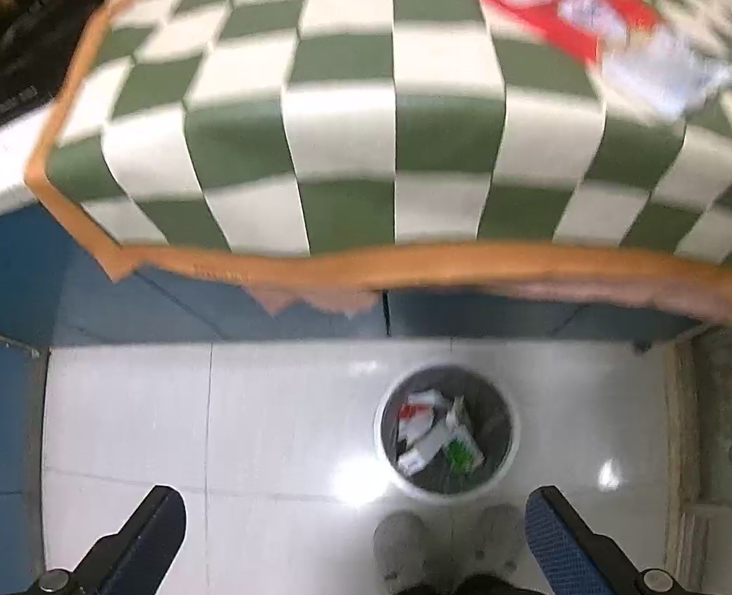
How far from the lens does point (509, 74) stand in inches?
10.25

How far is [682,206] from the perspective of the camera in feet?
1.01

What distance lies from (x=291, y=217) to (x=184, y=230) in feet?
0.34

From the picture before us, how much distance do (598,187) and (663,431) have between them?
0.91 meters

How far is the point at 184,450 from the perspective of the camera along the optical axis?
0.94m

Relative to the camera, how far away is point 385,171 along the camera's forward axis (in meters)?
0.31

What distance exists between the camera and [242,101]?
265 mm

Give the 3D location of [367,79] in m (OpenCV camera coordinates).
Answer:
(0.002, -0.148, 0.263)

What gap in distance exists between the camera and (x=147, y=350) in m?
1.03

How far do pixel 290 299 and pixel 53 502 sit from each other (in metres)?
1.11

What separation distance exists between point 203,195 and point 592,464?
983 millimetres

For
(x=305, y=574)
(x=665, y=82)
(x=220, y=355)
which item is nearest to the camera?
(x=665, y=82)

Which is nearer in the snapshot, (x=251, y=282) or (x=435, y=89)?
(x=435, y=89)

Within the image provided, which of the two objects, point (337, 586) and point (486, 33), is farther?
point (337, 586)

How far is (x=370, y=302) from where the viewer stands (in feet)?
1.45

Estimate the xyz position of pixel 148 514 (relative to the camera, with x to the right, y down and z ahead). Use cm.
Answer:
(-5.2, 5.0, 8.3)

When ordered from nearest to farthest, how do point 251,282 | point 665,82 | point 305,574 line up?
point 665,82 → point 251,282 → point 305,574

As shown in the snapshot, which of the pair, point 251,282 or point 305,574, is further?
point 305,574

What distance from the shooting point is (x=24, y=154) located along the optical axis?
0.957 feet

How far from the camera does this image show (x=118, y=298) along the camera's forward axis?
2.067 feet

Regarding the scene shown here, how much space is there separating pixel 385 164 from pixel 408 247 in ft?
0.33

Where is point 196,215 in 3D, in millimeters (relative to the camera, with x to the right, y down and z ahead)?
(-140, -72, 337)

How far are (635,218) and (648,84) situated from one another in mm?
127
